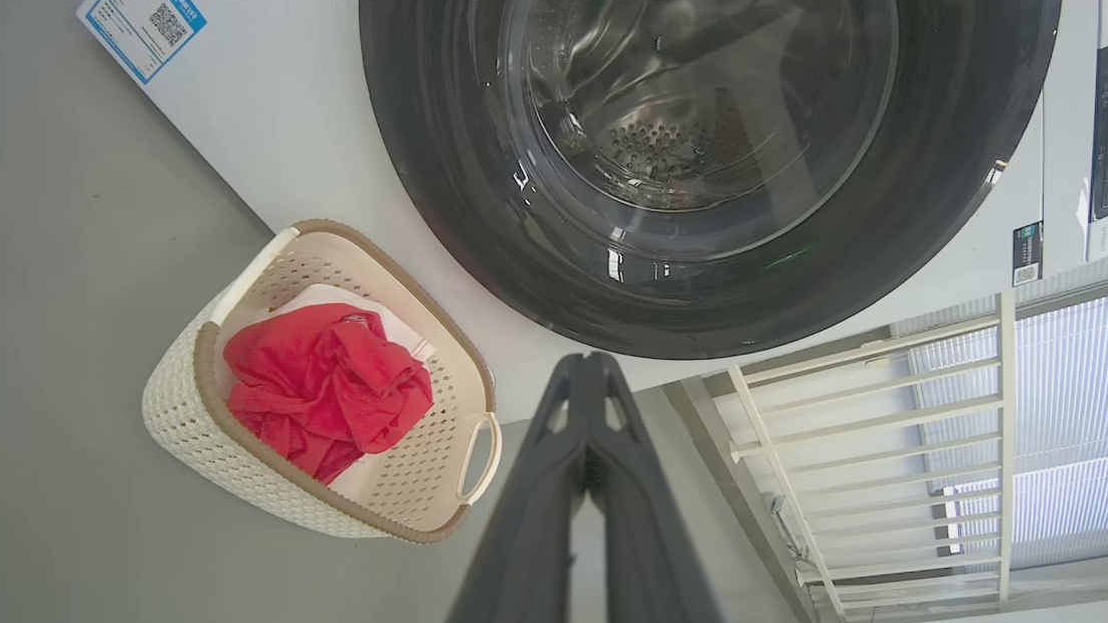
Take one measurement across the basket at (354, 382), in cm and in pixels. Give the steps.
Actual size: about 23.4 cm
Endpoints: (260, 506), (424, 292)
Size in pixels = sqrt((424 - 260)^2 + (506 - 292)^2) = 270 px
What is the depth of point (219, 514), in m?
0.404
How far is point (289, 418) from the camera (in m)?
0.398
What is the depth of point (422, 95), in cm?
38.1
